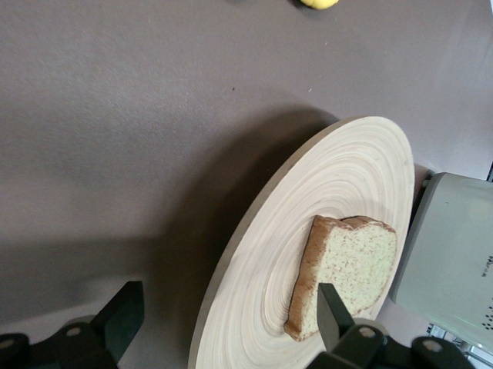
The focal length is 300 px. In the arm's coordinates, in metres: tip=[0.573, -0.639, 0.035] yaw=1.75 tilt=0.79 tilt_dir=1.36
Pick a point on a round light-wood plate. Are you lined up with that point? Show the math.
Round light-wood plate: at (353, 169)
Where the gripper would land if it went straight down: (222, 294)
Error right in the picture ~ 0.148 m
Error up in the picture ~ 0.039 m
Picture right, in the arm's axes = (cos(yaw), sin(yaw)) = (cos(1.75), sin(1.75)) = (-0.178, 0.984)
Picture up, in the arm's axes = (-sin(yaw), cos(yaw)) = (-0.984, -0.178)
Move = error right * picture right + error up * picture up = 0.148 * (-0.178, 0.984) + 0.039 * (-0.984, -0.178) = (-0.065, 0.139) m
Goal = tip + move = (0.573, -0.639) + (-0.065, 0.139) = (0.508, -0.500) m
Length of the move = sqrt((-0.065)**2 + 0.139**2) = 0.153 m
Lined up (within 0.02 m)? 0.153 >= 0.02, so no
